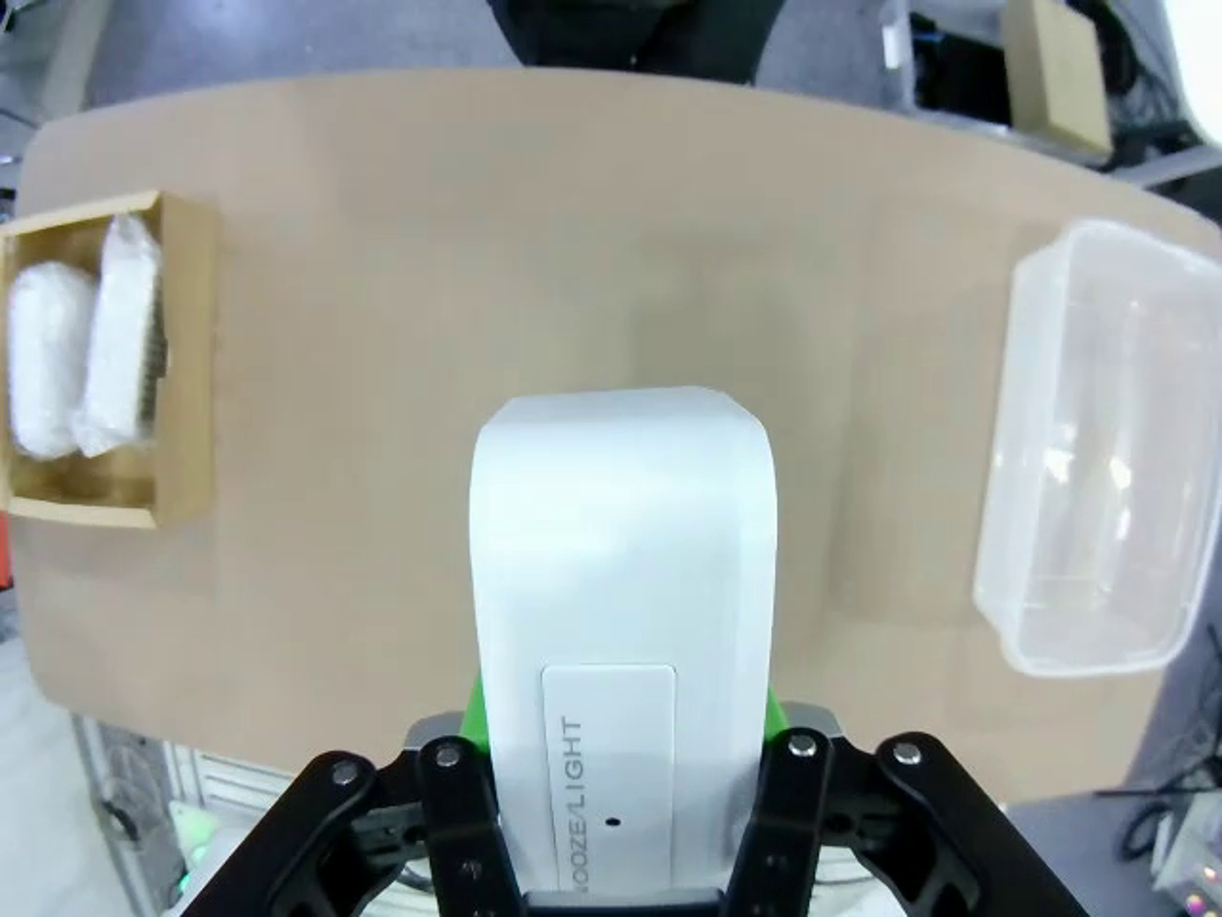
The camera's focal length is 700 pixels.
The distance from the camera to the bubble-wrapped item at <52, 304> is 16.0 inches.
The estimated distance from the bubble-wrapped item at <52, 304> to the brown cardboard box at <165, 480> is 7.0 inches.
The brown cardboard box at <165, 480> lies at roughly 17.1 inches from the camera.
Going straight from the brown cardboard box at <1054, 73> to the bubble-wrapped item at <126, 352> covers 62.1 inches.
